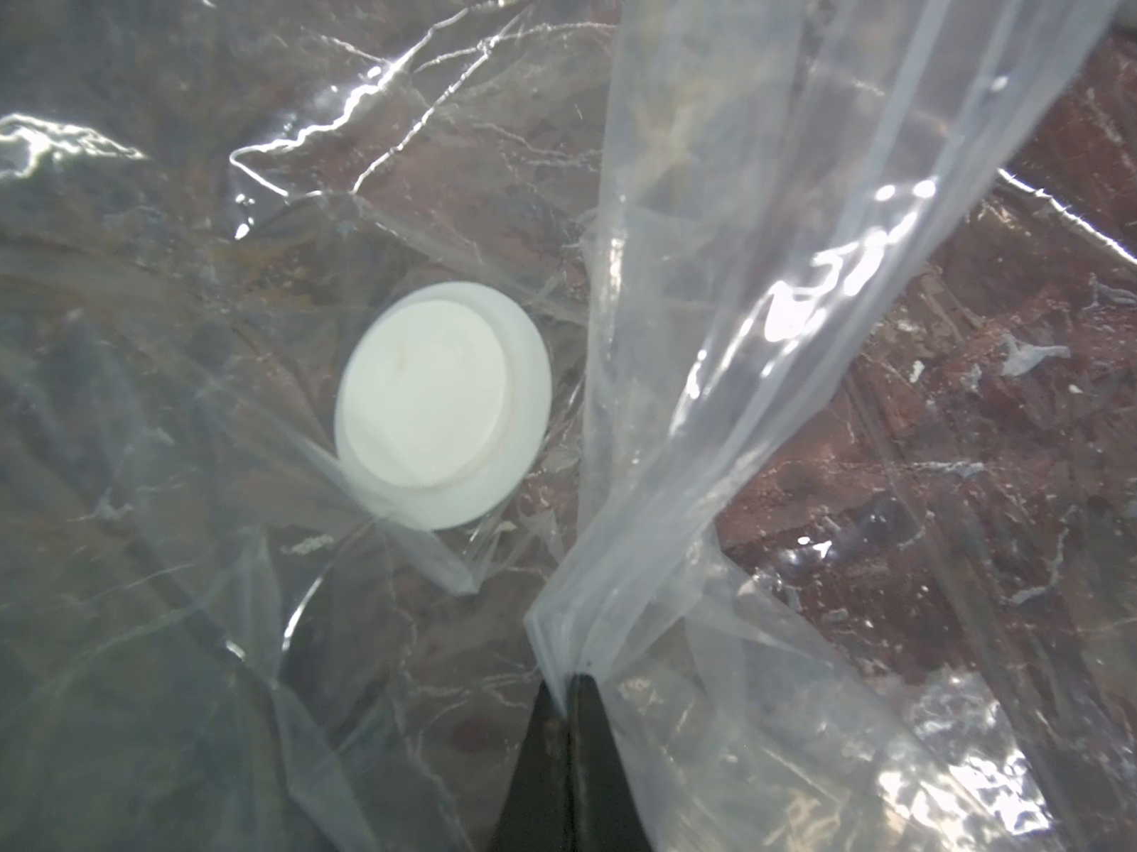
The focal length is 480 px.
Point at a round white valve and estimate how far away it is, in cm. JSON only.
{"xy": [450, 471], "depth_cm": 13.8}
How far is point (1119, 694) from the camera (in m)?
0.130
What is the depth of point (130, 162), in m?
0.165
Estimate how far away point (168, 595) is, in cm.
12.8
